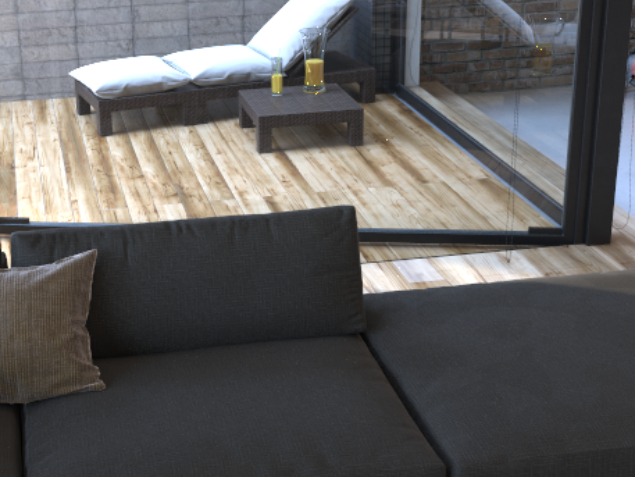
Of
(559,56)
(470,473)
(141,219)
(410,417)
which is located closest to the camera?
(470,473)

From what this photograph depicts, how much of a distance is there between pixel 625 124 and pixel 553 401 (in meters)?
4.60

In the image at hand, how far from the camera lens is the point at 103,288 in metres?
3.23

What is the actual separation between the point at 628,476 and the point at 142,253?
4.35 feet

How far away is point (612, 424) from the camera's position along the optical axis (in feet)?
9.82

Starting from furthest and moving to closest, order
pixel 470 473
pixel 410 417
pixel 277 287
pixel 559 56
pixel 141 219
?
pixel 141 219, pixel 559 56, pixel 277 287, pixel 410 417, pixel 470 473

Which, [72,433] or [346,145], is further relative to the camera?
[346,145]

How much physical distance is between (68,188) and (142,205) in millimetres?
321

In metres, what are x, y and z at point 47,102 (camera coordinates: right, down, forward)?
(-1.11, -0.56, 4.98)

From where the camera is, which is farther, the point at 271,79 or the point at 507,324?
the point at 271,79

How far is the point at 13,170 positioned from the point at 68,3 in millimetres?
760

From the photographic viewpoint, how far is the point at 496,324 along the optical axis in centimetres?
347

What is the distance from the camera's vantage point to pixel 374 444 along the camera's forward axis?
113 inches

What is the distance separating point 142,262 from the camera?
3265mm

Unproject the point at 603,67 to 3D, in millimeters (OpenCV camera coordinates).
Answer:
(1068, -644, 4781)

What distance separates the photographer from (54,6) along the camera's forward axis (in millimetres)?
4833

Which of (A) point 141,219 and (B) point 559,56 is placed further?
(A) point 141,219

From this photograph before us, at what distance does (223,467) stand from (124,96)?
2505mm

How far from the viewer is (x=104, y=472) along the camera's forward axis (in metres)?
2.74

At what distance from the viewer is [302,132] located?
196 inches

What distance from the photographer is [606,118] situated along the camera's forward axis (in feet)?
15.9

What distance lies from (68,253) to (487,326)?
45.8 inches

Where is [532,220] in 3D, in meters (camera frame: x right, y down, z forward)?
(0.86, -0.07, 5.07)
